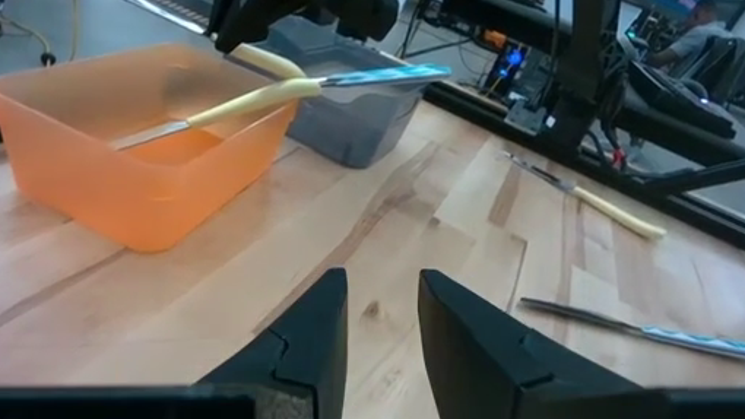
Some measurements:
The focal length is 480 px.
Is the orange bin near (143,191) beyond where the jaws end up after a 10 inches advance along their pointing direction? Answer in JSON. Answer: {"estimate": false}
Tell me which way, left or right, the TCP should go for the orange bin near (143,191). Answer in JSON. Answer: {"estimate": "left"}
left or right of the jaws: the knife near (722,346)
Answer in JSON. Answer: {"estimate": "right"}
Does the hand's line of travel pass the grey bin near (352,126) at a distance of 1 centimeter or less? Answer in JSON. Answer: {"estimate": false}
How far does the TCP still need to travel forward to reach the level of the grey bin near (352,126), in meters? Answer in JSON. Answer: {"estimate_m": 0.35}
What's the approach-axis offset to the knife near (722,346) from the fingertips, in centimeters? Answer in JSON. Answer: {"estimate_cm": 23}
